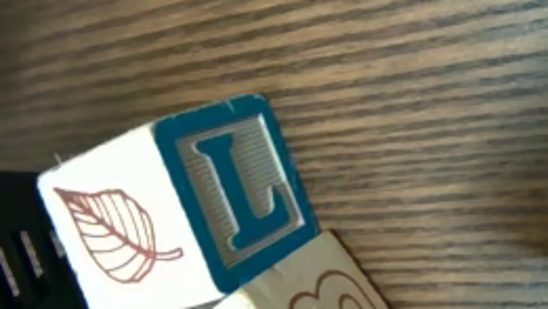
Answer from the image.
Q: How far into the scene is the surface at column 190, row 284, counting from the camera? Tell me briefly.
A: The surface at column 190, row 284 sits about 111 mm away.
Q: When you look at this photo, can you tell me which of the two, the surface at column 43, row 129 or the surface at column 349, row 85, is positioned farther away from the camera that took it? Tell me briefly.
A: It's the surface at column 43, row 129.
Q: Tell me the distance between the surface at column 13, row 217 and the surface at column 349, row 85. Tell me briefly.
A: Just about 65 mm.
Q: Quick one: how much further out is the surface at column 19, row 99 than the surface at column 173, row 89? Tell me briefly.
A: The surface at column 19, row 99 is farther by 28 mm.
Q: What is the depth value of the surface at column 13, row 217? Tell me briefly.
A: It's 134 mm away.
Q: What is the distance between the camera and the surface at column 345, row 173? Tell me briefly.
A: It's roughly 127 mm from the lens.
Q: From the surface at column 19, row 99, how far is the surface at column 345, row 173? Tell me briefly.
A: They're about 88 mm apart.
